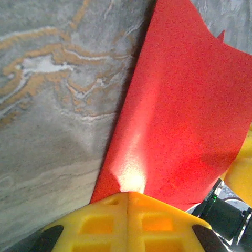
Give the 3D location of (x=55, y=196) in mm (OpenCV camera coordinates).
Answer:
(-21, 21, 61)

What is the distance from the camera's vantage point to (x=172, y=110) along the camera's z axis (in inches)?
3.38

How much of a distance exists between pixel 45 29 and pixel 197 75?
0.216 feet

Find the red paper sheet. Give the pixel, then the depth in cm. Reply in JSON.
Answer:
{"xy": [189, 105], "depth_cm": 9.2}

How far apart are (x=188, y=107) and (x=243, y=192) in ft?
0.179

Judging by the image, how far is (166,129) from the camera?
0.291 ft

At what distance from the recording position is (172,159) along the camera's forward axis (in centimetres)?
10.3

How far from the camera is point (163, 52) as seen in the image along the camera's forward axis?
2.65 inches

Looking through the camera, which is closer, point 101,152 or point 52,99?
point 52,99

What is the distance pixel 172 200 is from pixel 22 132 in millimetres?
100

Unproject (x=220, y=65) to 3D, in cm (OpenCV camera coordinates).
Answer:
(4.3, -2.8, 9.3)

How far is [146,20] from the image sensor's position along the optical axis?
0.199 feet

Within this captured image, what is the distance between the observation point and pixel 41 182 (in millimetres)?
54

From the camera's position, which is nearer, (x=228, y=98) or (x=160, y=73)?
(x=160, y=73)

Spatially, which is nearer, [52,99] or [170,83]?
[52,99]

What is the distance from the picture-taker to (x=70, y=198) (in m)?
0.067

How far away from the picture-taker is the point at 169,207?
7.4 centimetres

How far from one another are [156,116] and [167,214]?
0.115ft
